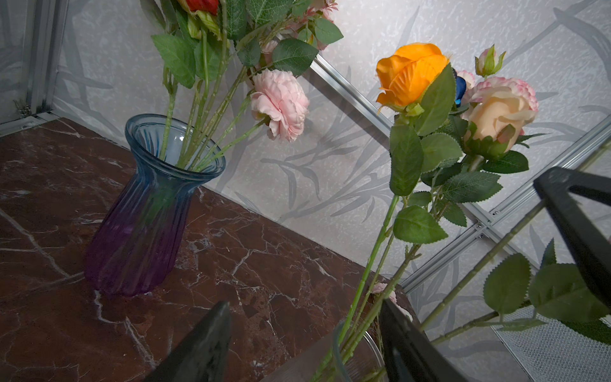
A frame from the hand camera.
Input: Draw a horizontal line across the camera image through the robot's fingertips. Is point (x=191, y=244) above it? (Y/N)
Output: Y.
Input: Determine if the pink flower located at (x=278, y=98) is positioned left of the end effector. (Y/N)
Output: Y
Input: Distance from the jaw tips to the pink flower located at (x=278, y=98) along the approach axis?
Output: The pink flower located at (x=278, y=98): 18.6 centimeters.
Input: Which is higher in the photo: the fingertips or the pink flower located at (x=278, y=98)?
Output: The pink flower located at (x=278, y=98) is higher in the photo.
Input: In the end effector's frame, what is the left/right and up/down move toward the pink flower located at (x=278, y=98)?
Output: Move 2.4 centimeters left and 6.6 centimeters up.
